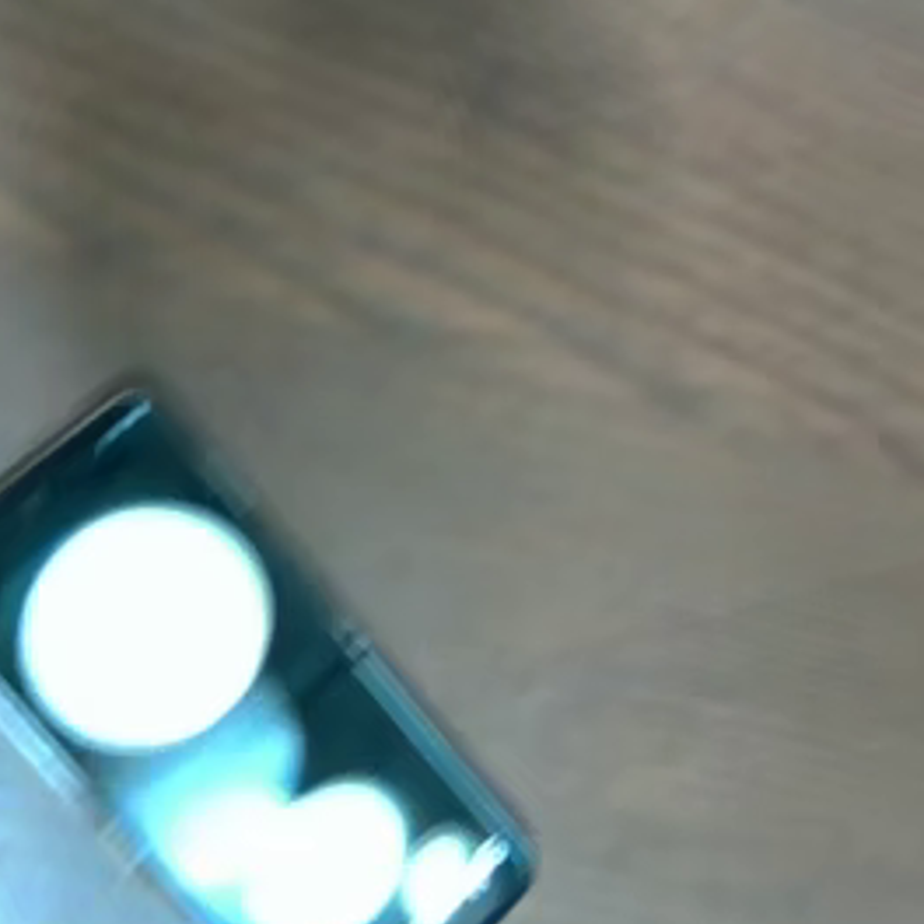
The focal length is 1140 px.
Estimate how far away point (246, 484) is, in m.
0.287
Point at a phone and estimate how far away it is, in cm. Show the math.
Location: (155, 631)
Edges: (107, 818), (347, 620)
Span in pixels = √((347 − 107)² + (818 − 620)²) = 311 px
Actual span ≈ 7.2 cm
Distance from the camera = focal length × actual span ÷ span in pixels = 1140 × 7.2 ÷ 311 = 26.4 cm
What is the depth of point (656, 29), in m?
0.339
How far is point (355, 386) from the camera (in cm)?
29.9
